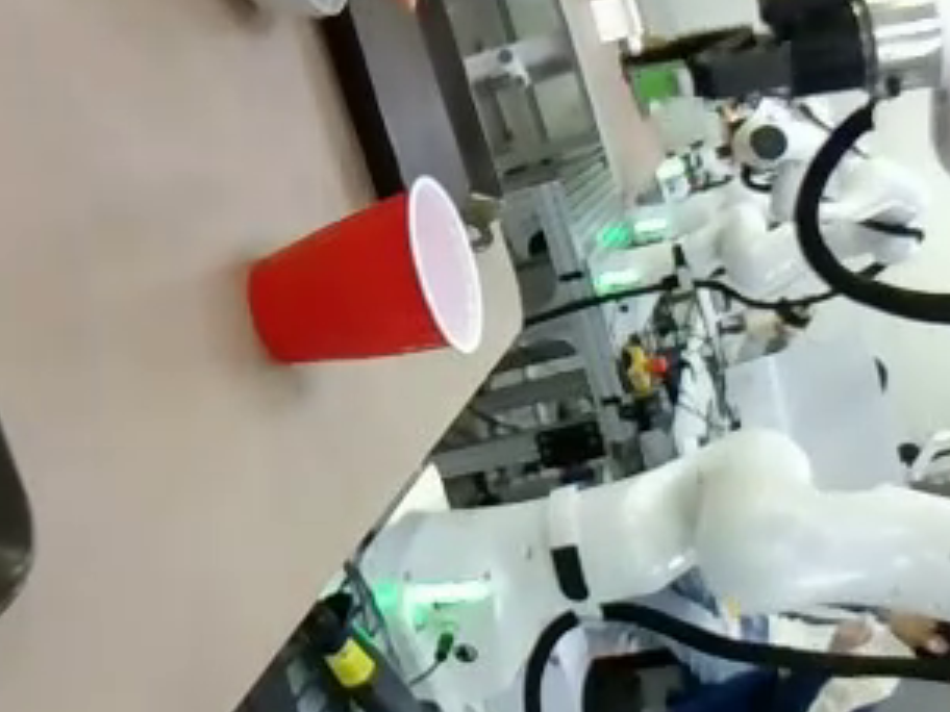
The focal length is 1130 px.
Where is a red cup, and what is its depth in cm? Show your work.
Pixel: (382, 285)
Edges: (250, 278), (474, 263)
Size in the image = sqrt((474 - 250)**2 + (278 - 263)**2) = 225 px
True size ~ 13.0 cm
Distance = focal length * true size / size in the image = 1130 * 13.0 / 225 = 65.3 cm
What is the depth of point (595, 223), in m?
3.32
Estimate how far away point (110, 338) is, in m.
0.51
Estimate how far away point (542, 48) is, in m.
3.08
